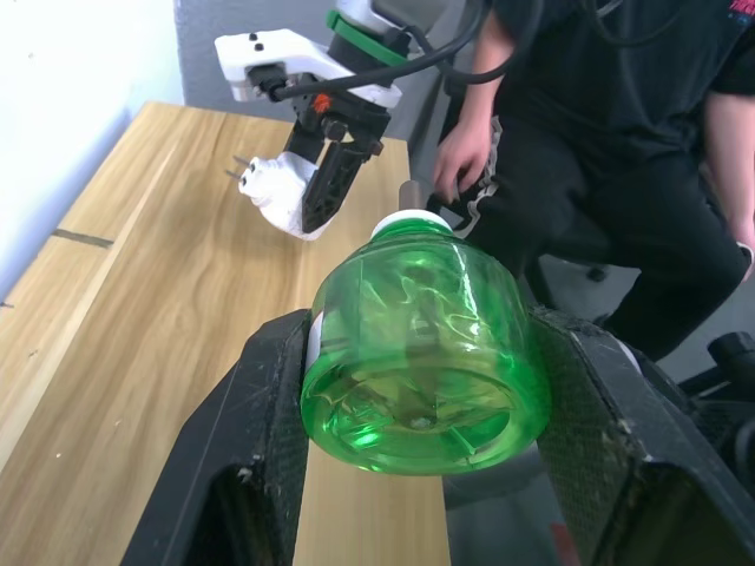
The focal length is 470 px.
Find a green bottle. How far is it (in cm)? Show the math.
Location: (426, 383)
Opposite edges: (311, 330), (538, 358)
Apparent size = √((538 - 311)² + (358 - 330)²) = 229 px
Physical size ≈ 3.9 cm
Depth = focal length × physical size / apparent size = 470 × 3.9 / 229 = 8.0 cm
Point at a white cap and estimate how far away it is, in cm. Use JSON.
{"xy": [405, 215], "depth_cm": 10.5}
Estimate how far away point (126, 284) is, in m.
0.343
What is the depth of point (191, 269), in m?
0.360
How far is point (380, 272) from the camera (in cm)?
8.2
